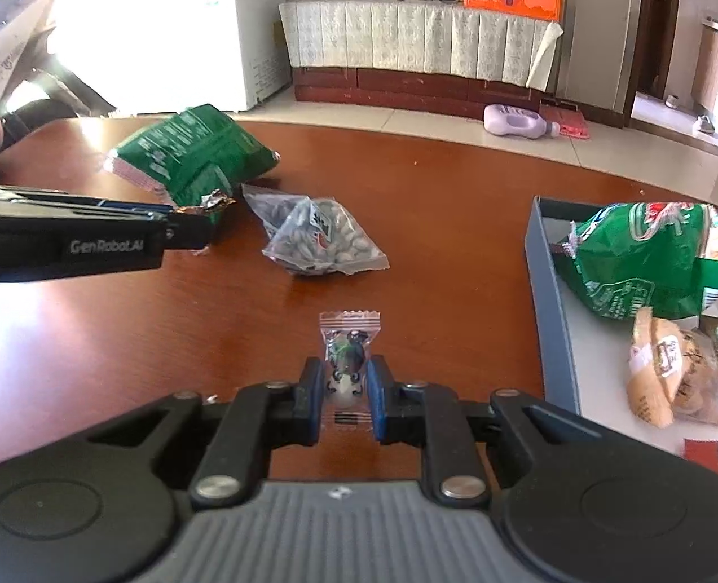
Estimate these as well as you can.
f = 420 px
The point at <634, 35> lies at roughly 142.3 cm from the camera.
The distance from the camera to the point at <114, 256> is 13.0 cm.
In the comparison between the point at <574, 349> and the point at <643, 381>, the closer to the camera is the point at <643, 381>.
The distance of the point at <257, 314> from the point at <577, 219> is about 22.5 cm.
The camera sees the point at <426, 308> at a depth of 25.0 cm.
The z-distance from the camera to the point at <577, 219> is 26.2 cm.
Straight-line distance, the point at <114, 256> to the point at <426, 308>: 17.6 cm.
